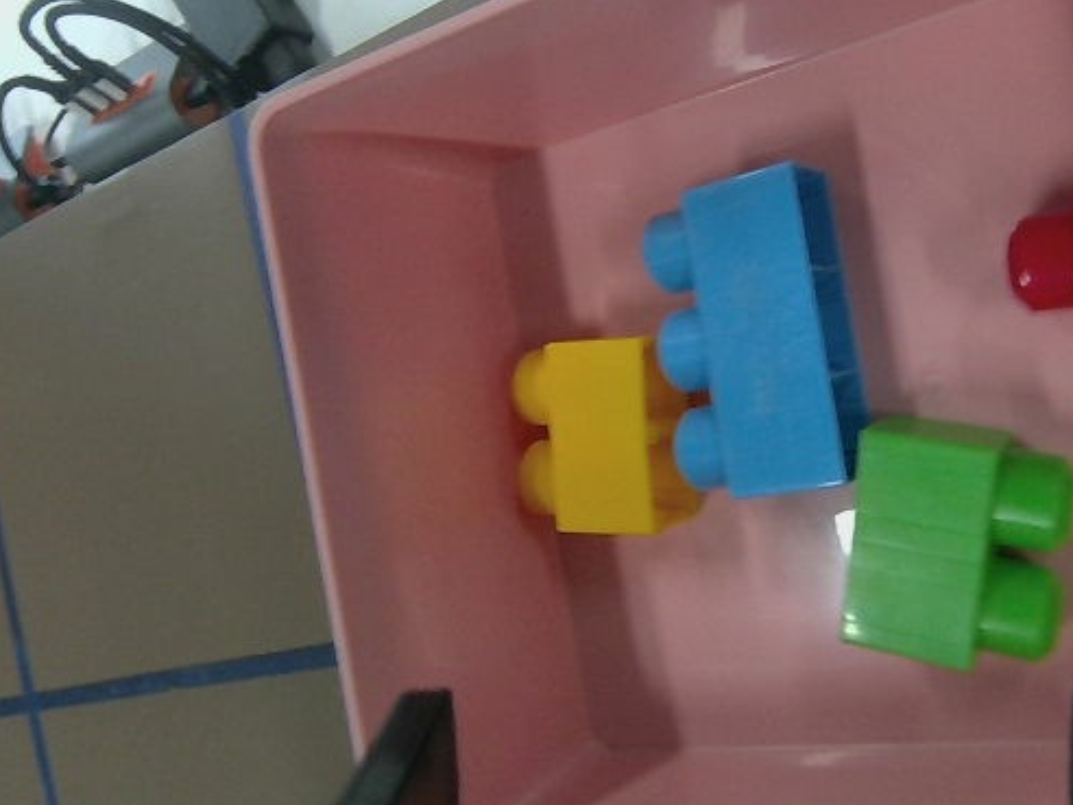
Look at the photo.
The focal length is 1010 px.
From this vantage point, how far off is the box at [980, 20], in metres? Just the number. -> 0.298
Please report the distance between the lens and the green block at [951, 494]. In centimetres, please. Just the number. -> 27.8
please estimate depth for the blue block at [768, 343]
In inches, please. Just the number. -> 11.7
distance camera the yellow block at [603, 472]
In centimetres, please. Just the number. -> 32.7
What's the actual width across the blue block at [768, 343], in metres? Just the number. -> 0.059
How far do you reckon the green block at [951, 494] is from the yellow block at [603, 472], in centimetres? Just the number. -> 11.1
